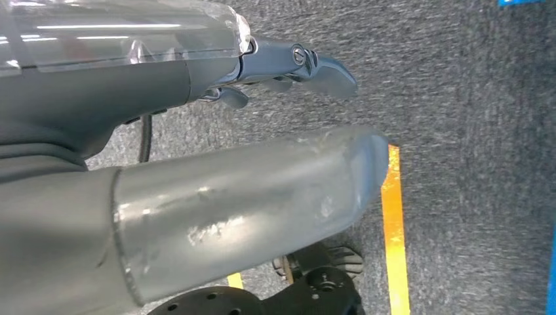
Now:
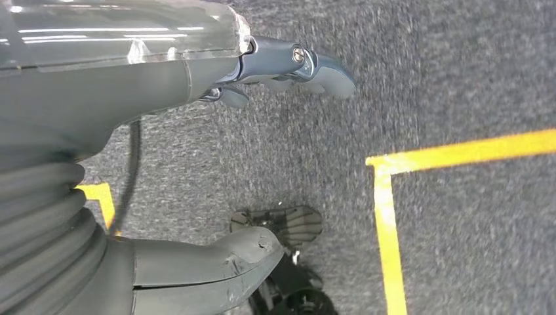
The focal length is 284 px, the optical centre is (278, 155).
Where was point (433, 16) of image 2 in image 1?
out of view
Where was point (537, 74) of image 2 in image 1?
out of view
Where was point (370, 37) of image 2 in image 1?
out of view
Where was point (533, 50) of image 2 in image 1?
out of view
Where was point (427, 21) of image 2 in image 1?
out of view
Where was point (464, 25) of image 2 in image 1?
out of view
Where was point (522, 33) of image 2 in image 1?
out of view
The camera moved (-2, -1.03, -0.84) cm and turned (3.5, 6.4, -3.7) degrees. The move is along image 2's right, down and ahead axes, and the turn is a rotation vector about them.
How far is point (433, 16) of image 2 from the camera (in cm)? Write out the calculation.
In image 1: out of view, so can't triangulate
Depth ≈ 24.9 cm
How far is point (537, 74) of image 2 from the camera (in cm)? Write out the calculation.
In image 1: out of view, so can't triangulate
Depth ≈ 24.0 cm
